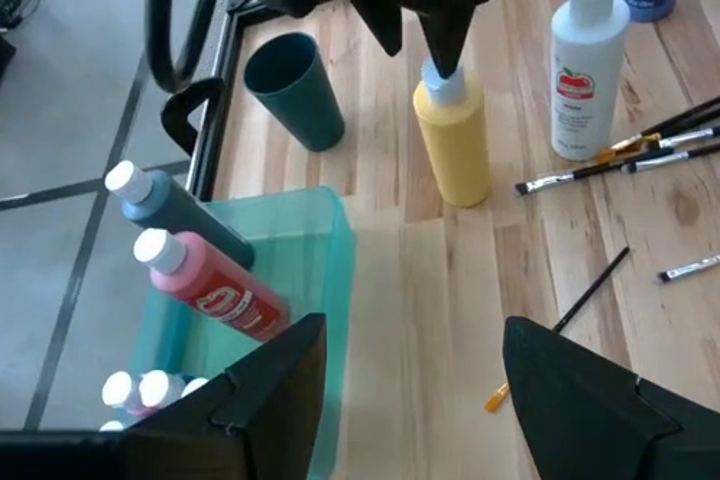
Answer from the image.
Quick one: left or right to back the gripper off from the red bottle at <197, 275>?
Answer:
right
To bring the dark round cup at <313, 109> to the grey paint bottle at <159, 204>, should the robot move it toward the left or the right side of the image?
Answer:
left
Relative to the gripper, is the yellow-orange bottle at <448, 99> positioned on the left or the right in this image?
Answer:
right
